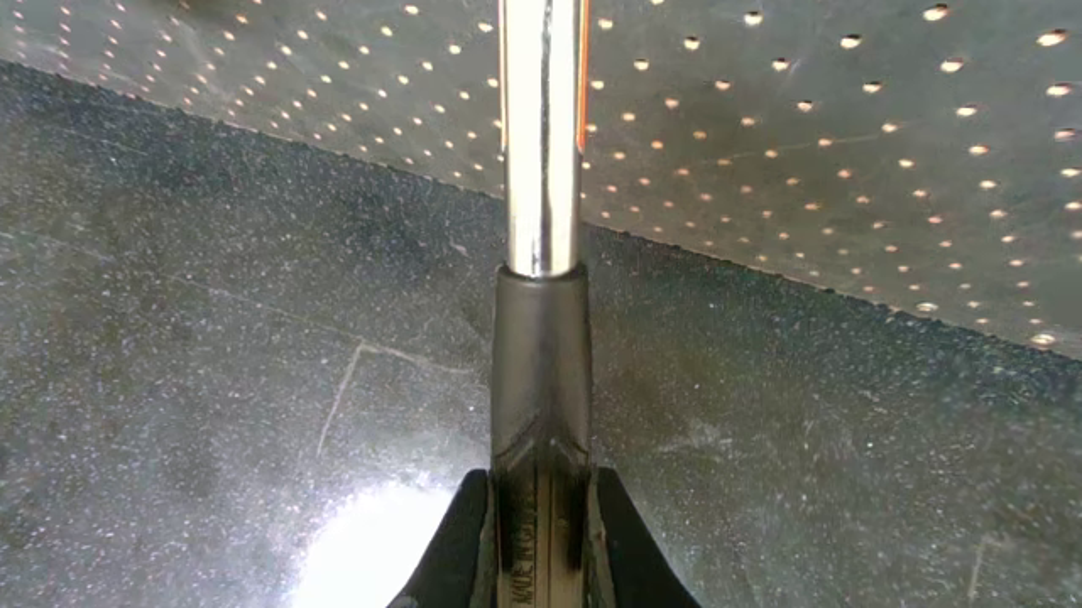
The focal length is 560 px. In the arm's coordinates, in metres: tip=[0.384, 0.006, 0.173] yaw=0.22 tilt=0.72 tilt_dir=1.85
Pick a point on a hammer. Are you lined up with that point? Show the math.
Hammer: at (541, 340)
Going straight down, the gripper lands at: (539, 479)
Error right in the picture ≈ 0.001 m
Error up in the picture ≈ 0.020 m
Picture right, in the arm's axes = (cos(yaw), sin(yaw)) = (cos(0.22), sin(0.22)) = (0.976, 0.218)
Picture up, in the arm's axes = (-sin(yaw), cos(yaw)) = (-0.218, 0.976)
Move = error right × picture right + error up × picture up = 0.001 × (0.976, 0.218) + 0.020 × (-0.218, 0.976) = (-0.003, 0.020) m
Goal = tip + move = (0.384, 0.006) + (-0.003, 0.020) = (0.381, 0.026) m
Distance to move = √((-0.003)² + 0.020²) = 0.02022 m
Lined up (within 0.02 m)? 0.02022 ≥ 0.02, so no
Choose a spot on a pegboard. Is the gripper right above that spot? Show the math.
Pegboard: at (846, 169)
Going straight down, the gripper lands at: (539, 479)
Error right in the picture ≈ 0.098 m
Error up in the picture ≈ 0.098 m
Picture right, in the arm's axes = (cos(yaw), sin(yaw)) = (cos(0.22), sin(0.22)) = (0.976, 0.218)
Picture up, in the arm's axes = (-sin(yaw), cos(yaw)) = (-0.218, 0.976)
Move = error right × picture right + error up × picture up = 0.098 × (0.976, 0.218) + 0.098 × (-0.218, 0.976) = (0.074, 0.117) m
Goal = tip + move = (0.384, 0.006) + (0.074, 0.117) = (0.458, 0.123) m
Distance to move = √(0.074² + 0.117²) = 0.138 m
Lined up (within 0.02 m)? 0.138 ≥ 0.02, so no
